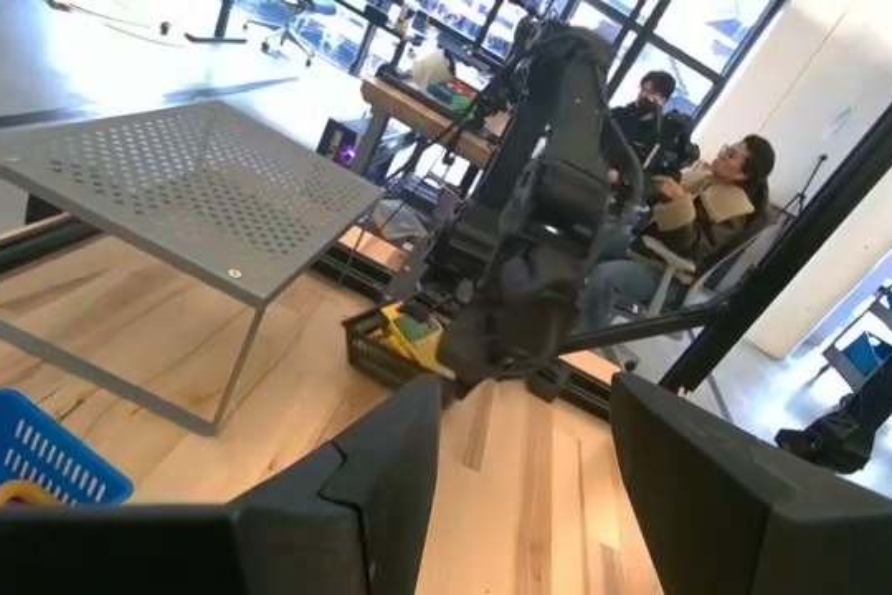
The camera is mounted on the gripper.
Prompt: Quick one: lateral offset from the jaws to the blue basket near (10, 443)? Measure in metres. Reply in plain English.
Response: Relative to the jaws, the side-to-side position of the blue basket near (10, 443) is 0.321 m to the left.

Prompt: For the hand to aim right at the blue basket near (10, 443), up or down according to its camera? Reply in plain English.
Response: In the wrist camera frame, the gripper points at the blue basket near (10, 443) by going down.

Prompt: how far ahead of the gripper tips is the blue basket near (10, 443) along its axis
Measure in metres. Reply in plain English.
Response: In the pointing direction, the distance still to close between the jaws and the blue basket near (10, 443) is 0.197 m.

